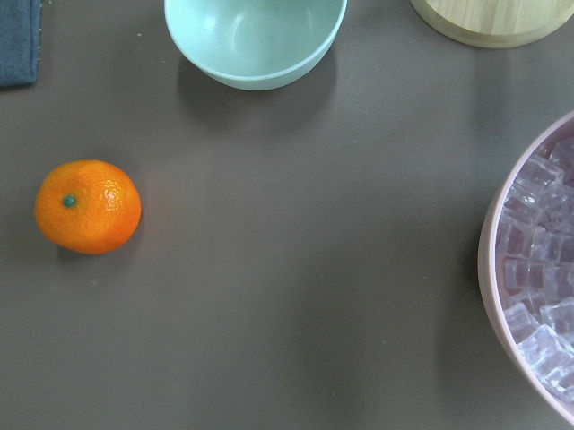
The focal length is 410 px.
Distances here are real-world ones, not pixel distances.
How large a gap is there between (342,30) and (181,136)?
0.16 metres

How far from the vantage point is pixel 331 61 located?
1.145 ft

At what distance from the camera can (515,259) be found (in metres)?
0.29

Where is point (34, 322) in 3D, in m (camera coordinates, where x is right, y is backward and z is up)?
(-0.206, -0.336, -0.089)

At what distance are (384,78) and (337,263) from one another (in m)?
0.16

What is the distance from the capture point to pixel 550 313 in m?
0.26

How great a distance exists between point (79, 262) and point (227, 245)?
0.407 ft

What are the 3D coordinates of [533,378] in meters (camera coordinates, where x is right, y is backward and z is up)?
(0.123, -0.207, -0.083)

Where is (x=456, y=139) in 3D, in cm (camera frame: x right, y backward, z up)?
(13.3, -32.9, 5.9)

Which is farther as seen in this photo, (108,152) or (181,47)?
(108,152)

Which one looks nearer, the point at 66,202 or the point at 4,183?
the point at 66,202

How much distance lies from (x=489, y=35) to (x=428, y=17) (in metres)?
0.05

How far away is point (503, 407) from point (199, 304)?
23.5cm

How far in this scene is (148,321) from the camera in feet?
1.08

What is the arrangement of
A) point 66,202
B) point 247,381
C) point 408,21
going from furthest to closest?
point 408,21 → point 247,381 → point 66,202

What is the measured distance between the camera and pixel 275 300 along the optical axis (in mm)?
322

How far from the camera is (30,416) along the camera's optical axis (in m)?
0.33

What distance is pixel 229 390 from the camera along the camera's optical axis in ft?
1.03

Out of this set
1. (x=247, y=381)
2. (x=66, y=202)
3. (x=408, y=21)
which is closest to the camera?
(x=66, y=202)

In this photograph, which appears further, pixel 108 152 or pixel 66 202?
pixel 108 152

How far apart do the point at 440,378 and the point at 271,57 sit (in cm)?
28.5

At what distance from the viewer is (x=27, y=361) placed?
0.33 metres

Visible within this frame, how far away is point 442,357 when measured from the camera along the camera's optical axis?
30.4cm
